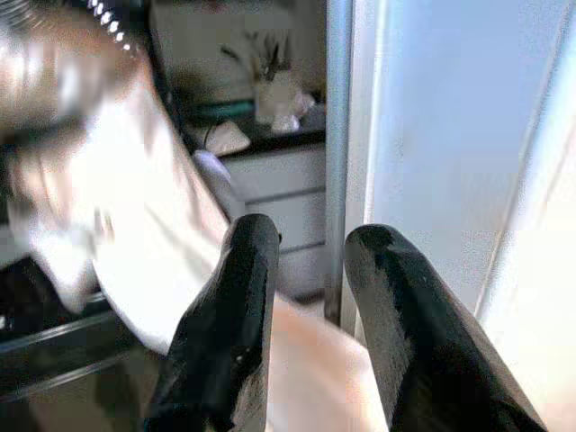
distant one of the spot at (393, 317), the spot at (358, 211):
spot at (358, 211)
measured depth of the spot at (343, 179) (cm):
32.5
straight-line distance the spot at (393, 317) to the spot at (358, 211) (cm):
25.5
